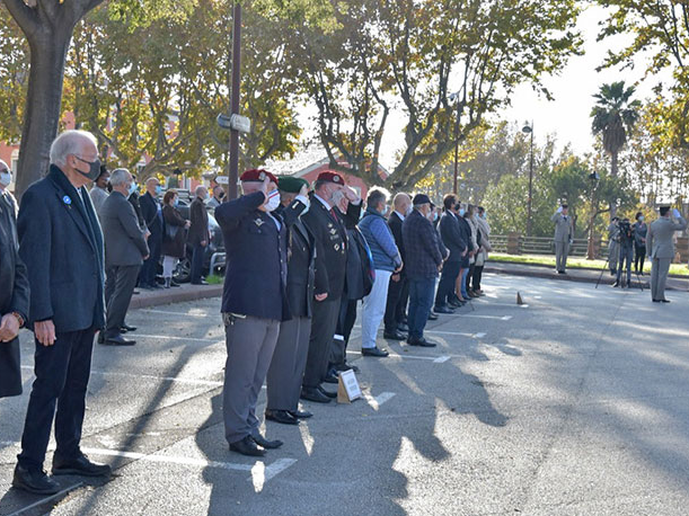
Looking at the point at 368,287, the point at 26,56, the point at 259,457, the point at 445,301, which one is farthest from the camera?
the point at 26,56

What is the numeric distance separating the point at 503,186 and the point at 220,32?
96.6ft

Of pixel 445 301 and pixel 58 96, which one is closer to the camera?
pixel 58 96

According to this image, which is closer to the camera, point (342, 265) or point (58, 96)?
point (342, 265)

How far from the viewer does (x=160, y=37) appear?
102 ft

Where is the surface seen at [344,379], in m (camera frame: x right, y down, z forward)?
(0.00, 1.00, 7.33)

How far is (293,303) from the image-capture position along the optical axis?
20.7 ft

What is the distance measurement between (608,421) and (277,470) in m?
2.85

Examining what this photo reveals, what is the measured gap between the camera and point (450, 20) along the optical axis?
29.8 metres

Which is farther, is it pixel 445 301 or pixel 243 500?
pixel 445 301

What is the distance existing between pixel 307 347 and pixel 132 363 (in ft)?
9.29

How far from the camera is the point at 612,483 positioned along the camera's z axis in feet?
16.8

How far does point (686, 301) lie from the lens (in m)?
18.4

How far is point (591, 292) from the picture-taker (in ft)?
66.8

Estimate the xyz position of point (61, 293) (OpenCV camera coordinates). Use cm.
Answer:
(-149, 19, 467)

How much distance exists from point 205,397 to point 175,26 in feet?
84.9

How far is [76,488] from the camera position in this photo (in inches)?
188

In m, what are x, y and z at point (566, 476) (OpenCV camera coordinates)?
(1.33, 1.31, 5.28)

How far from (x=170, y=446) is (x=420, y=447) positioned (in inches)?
64.8

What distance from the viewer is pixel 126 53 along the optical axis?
3260cm

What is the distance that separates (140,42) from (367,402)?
2735 centimetres

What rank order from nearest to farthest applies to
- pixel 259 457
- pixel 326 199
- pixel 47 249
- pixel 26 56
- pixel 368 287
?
pixel 47 249
pixel 259 457
pixel 326 199
pixel 368 287
pixel 26 56

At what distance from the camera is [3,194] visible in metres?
6.64
